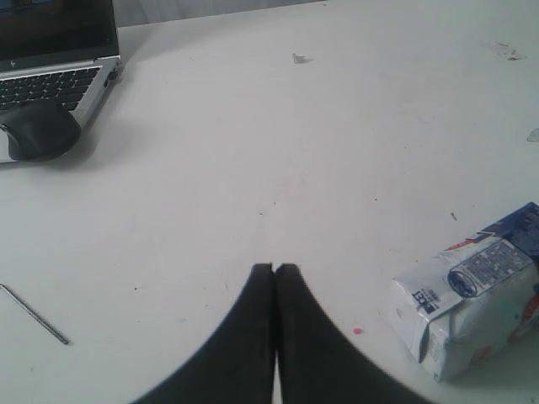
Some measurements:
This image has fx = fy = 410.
The gripper is lined up with the thin metal rod at x=34, y=313 once it moves 6.3 in left and 4.4 in down.
The gap from the gripper tips to the carton at x=477, y=295 is around 4.7 in.
In the left-right direction, the black mouse at x=37, y=130 is displaced from the claw by 8.6 in left.
